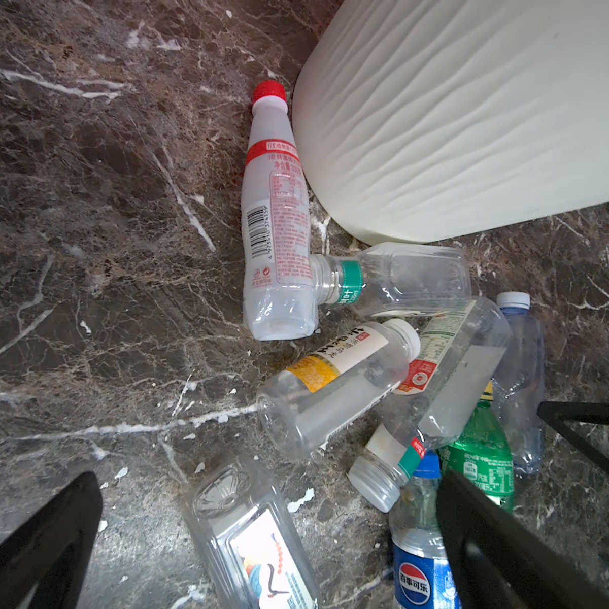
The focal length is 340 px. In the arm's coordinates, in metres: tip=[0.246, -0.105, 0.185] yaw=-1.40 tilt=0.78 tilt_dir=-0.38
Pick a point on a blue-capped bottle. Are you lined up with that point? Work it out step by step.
Blue-capped bottle: pixel (423, 572)
Spot straight below the gripper: (156, 409)
Offset right in the picture ≈ 0.208 m
Offset up in the picture ≈ -0.126 m
Picture right, in the arm's axes = (cos(yaw), sin(yaw)) = (cos(-1.40), sin(-1.40)) = (0.170, -0.985)
Picture up, in the arm's axes = (-sin(yaw), cos(yaw)) = (0.985, 0.170)
Move = offset right · picture right + offset up · picture up = 0.208 · (0.170, -0.985) + (-0.126) · (0.985, 0.170) = (-0.089, -0.226) m
Target = tip + move = (0.246, -0.105) + (-0.089, -0.226) = (0.157, -0.331) m
Distance to move = √((-0.089)² + (-0.226)²) = 0.243 m
Lined up (within 0.02 m)? 0.243 ≥ 0.02, so no
